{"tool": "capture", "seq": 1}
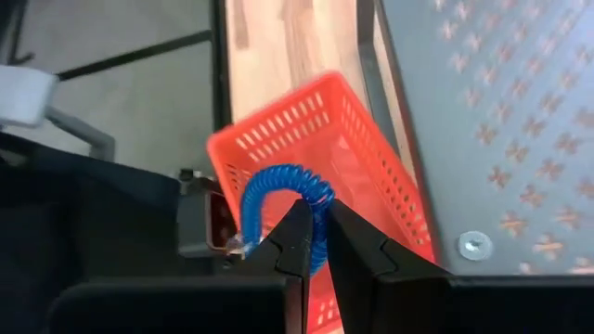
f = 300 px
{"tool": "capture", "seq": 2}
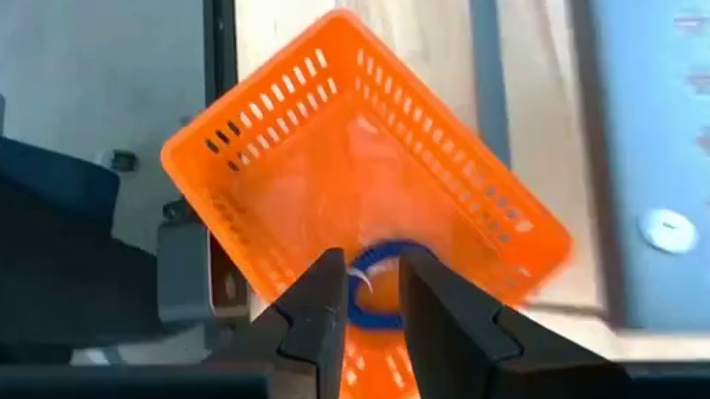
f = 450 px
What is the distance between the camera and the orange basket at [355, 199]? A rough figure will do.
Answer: 10 inches
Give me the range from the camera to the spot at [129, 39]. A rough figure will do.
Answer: 37 inches
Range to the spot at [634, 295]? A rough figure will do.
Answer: 9 inches
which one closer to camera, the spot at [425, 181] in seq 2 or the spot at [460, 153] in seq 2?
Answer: the spot at [460, 153] in seq 2
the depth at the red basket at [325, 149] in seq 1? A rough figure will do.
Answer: 10 inches
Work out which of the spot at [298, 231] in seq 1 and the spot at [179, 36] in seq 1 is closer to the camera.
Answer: the spot at [298, 231] in seq 1
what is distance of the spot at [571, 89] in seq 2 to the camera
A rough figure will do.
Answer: 10 inches
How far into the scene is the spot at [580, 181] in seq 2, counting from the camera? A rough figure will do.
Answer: 10 inches
